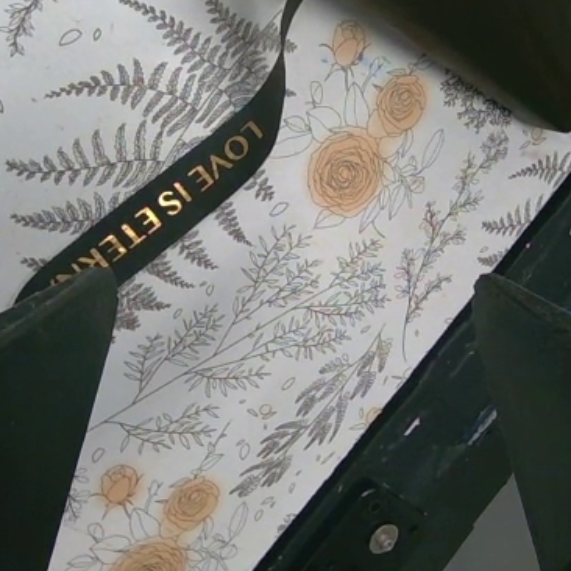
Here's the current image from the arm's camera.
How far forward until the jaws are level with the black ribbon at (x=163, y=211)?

About 7.3 cm.

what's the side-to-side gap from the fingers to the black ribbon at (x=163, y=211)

Left: 5.3 cm.

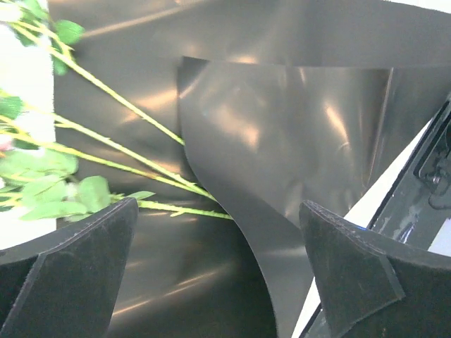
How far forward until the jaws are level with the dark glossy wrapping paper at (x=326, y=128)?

About 19.7 cm.

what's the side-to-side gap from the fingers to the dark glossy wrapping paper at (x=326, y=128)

Right: 14.2 cm.

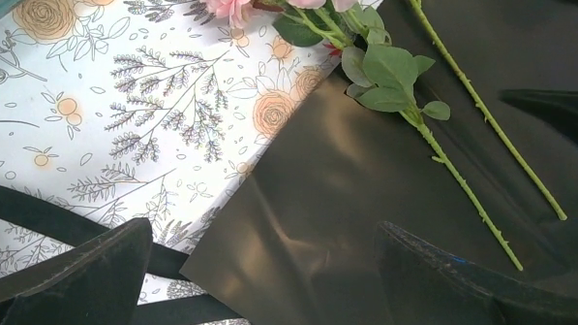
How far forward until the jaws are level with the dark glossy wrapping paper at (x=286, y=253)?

About 7.7 cm.

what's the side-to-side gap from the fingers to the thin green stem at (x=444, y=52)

Right: 16.7 cm.

